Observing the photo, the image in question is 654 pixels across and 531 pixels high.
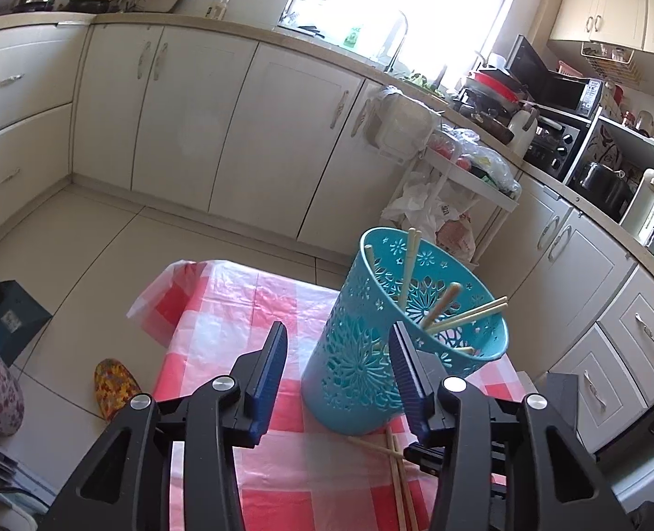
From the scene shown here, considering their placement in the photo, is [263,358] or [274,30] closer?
[263,358]

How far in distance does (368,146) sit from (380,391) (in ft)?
2.936

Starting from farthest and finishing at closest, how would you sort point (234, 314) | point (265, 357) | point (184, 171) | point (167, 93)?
point (184, 171), point (167, 93), point (234, 314), point (265, 357)

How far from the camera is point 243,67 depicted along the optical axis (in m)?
0.733

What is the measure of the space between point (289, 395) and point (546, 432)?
9.14 inches

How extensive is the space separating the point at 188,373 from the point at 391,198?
900 mm

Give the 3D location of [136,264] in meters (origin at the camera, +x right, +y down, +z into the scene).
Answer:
(-0.627, 0.002, 0.796)

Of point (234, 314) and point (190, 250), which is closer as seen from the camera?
point (234, 314)

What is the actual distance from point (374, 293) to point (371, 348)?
0.036 m

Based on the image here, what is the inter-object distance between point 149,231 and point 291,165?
0.593 metres

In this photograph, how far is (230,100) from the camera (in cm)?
79.9

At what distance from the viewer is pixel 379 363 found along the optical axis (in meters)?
0.168

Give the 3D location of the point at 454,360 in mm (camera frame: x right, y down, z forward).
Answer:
(71, 54, 144)

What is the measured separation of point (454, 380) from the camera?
0.076 metres

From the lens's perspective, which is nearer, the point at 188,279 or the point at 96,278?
the point at 188,279

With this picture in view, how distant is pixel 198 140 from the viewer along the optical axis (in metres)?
0.871

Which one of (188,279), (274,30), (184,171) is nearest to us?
(188,279)

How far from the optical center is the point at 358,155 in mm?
937

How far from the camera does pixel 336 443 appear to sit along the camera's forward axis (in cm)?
22.4

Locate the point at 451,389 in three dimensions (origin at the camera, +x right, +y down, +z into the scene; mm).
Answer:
(36, 36, 73)

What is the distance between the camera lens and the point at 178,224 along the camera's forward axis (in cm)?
103.2

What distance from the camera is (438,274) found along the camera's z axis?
251 mm

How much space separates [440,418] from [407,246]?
6.95 inches
